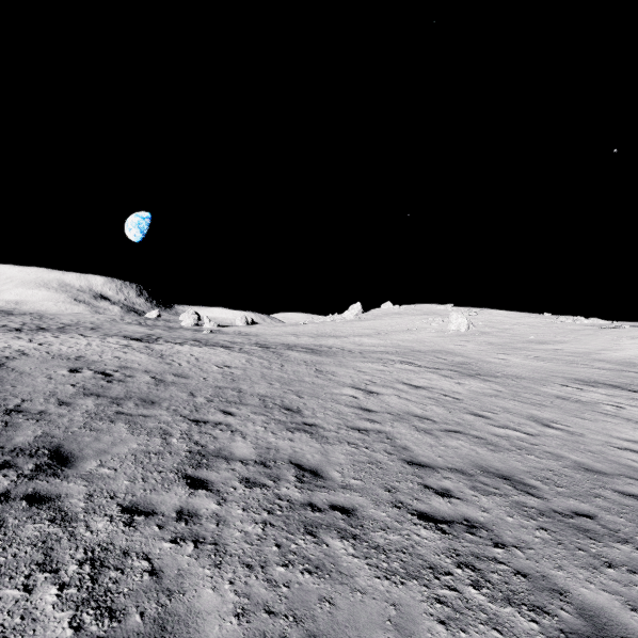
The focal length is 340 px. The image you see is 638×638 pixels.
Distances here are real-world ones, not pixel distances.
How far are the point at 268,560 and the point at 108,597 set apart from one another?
1528 mm

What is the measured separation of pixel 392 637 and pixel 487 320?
51334 millimetres

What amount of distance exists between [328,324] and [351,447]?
164ft

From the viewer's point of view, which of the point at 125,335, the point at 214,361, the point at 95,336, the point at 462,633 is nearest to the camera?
the point at 462,633

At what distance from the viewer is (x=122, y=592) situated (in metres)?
3.17

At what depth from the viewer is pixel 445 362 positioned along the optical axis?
2507 centimetres

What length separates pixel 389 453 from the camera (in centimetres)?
764

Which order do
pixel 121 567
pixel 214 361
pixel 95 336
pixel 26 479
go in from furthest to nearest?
pixel 95 336 → pixel 214 361 → pixel 26 479 → pixel 121 567

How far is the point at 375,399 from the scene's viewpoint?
12910 millimetres

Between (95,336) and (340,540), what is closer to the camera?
(340,540)

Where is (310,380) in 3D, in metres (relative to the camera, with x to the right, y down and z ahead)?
(-0.36, 2.82, 15.53)

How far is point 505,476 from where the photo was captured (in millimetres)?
7055

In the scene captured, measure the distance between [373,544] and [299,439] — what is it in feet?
12.5

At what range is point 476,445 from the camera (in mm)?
8799

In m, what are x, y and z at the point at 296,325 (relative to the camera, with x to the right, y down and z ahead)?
(-4.06, 1.36, 60.32)

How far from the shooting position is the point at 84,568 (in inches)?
134

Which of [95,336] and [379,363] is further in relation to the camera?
[95,336]

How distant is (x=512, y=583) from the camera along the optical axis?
3.92 m

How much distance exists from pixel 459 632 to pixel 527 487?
4439mm

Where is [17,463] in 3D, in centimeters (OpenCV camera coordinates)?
(-476, 229, 540)

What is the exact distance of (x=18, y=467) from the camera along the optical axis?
5267mm

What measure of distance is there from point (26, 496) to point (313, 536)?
3817mm

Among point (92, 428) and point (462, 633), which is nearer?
point (462, 633)
